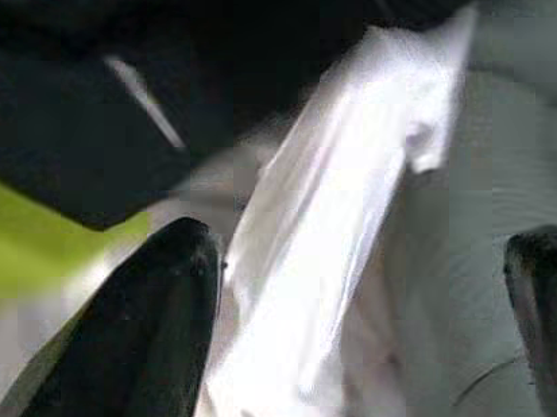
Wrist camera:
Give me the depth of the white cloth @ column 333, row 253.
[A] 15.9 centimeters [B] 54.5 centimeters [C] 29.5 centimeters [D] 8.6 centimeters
[B] 54.5 centimeters
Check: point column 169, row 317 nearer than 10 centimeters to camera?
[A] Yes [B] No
[A] Yes
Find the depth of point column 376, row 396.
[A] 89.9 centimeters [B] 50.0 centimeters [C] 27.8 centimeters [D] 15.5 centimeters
[A] 89.9 centimeters
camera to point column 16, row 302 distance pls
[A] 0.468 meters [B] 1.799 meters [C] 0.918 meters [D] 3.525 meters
[C] 0.918 meters
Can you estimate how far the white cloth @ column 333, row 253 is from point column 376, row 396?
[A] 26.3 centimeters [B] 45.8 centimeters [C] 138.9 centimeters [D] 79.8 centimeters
[B] 45.8 centimeters
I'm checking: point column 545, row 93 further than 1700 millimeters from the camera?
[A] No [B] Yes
[A] No
